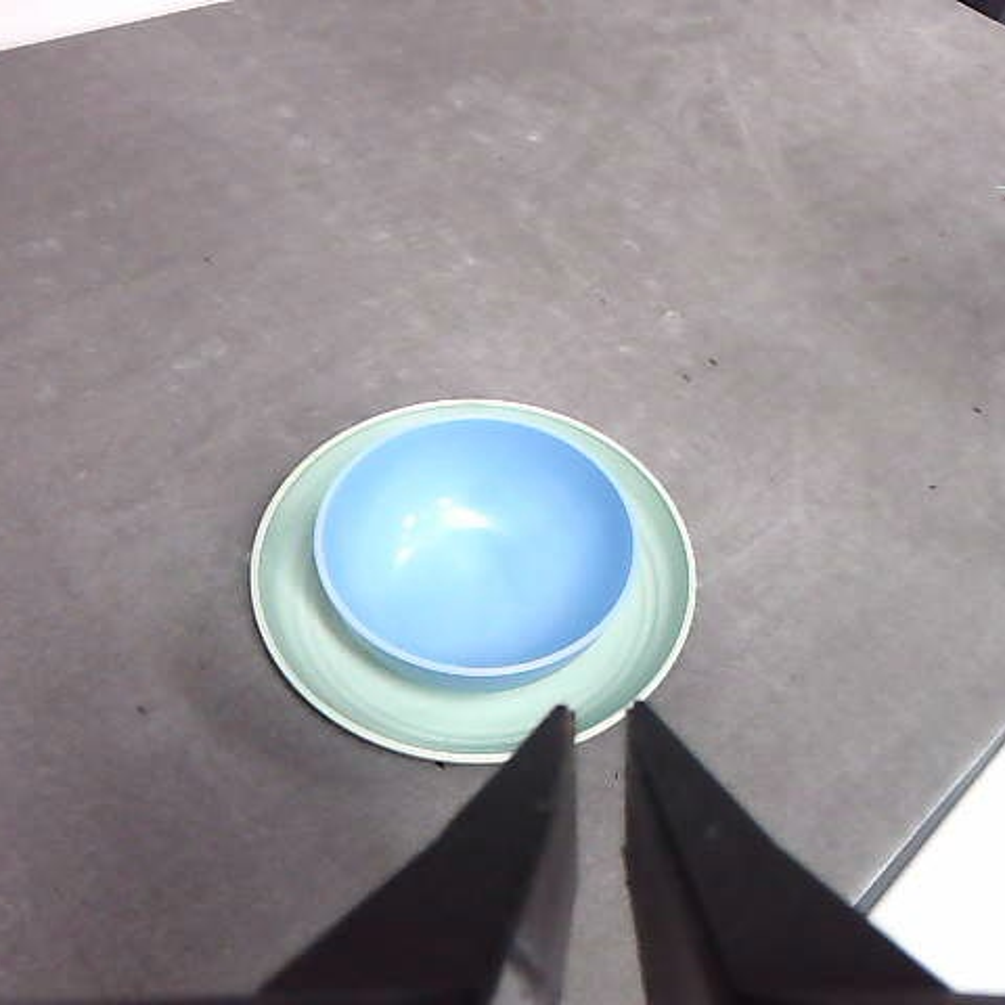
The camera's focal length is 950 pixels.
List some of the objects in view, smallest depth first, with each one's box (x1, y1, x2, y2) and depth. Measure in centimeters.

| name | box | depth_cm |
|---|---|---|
| green plate | [251, 400, 695, 762] | 42.0 |
| blue bowl | [314, 419, 634, 689] | 46.6 |

